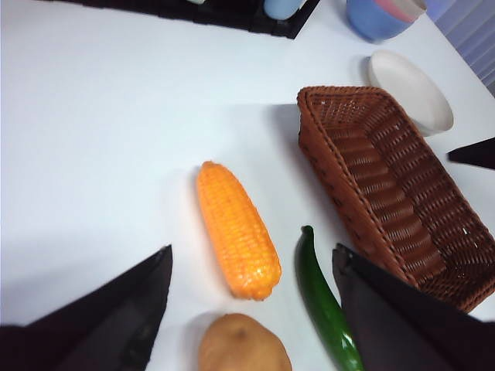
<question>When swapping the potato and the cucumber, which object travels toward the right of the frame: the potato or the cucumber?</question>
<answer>the potato</answer>
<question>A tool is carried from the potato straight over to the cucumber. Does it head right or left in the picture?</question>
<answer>right</answer>
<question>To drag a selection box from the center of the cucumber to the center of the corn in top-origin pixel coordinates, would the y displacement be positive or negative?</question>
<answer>negative</answer>
